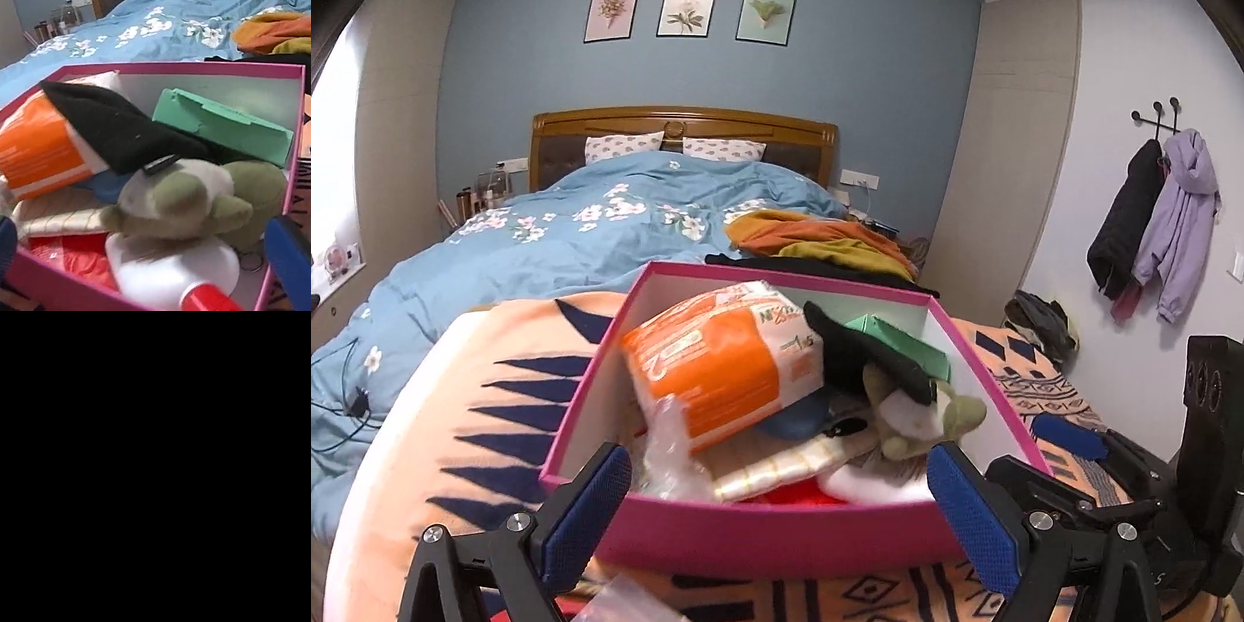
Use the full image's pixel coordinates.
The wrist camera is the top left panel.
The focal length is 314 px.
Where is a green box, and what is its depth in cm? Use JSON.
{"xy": [228, 124], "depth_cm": 21.7}
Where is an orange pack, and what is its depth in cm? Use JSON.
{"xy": [40, 150], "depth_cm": 25.8}
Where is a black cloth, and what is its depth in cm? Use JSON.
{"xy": [121, 129], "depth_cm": 18.9}
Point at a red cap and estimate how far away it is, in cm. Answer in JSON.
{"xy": [212, 306], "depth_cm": 12.4}
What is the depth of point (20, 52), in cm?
280.4
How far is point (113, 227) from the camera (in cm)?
17.9
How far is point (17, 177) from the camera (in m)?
0.270
